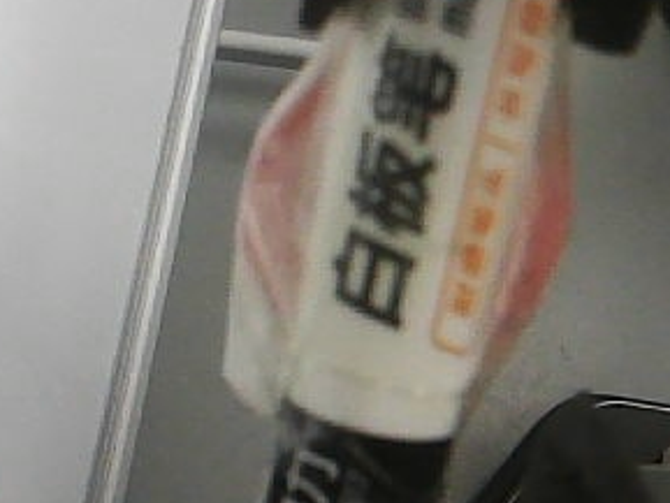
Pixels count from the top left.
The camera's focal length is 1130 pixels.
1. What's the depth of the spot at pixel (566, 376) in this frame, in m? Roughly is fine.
The spot at pixel (566, 376) sits about 1.15 m away.
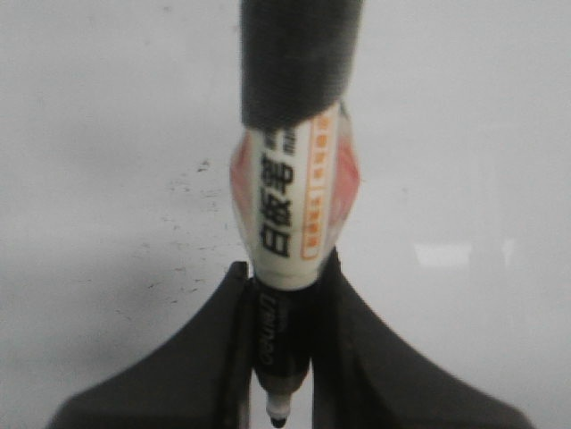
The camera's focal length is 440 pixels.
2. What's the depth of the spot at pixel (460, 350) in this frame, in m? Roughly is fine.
The spot at pixel (460, 350) sits about 0.30 m away.
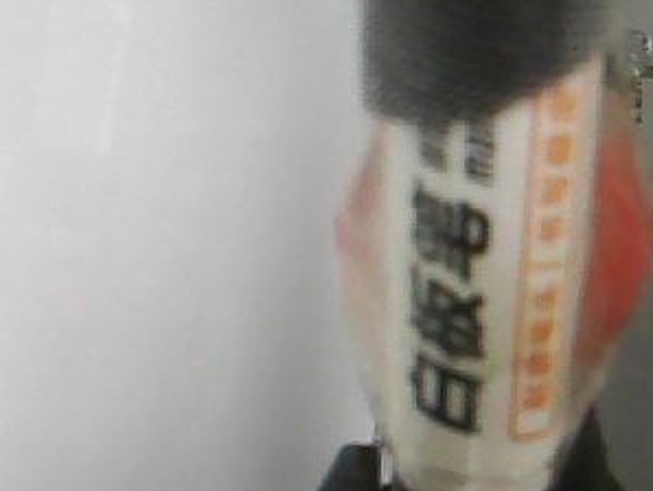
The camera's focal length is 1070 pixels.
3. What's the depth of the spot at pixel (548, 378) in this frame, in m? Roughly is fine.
The spot at pixel (548, 378) sits about 0.09 m away.
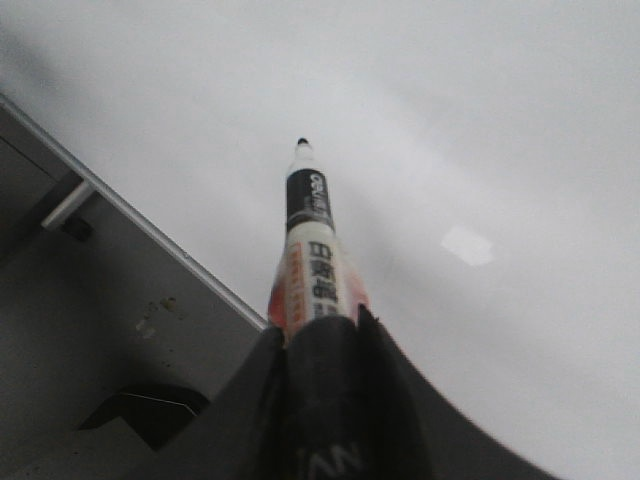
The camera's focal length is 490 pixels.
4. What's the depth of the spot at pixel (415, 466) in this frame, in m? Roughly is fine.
The spot at pixel (415, 466) sits about 0.06 m away.
